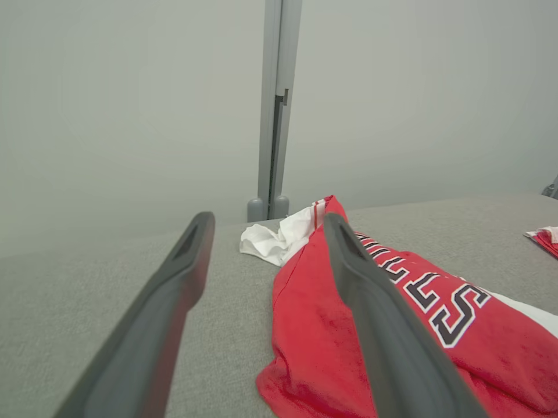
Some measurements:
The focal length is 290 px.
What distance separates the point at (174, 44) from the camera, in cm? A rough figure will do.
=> Estimated at 49 centimetres.
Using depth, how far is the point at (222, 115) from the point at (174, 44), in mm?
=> I'd say 149 millimetres.
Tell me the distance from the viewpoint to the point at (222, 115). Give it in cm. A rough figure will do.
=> The depth is 57 centimetres.
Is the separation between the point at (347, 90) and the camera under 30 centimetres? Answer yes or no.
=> no
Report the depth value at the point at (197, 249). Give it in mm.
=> It's roughly 84 millimetres from the lens.
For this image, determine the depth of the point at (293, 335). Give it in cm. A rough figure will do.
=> 23 centimetres.
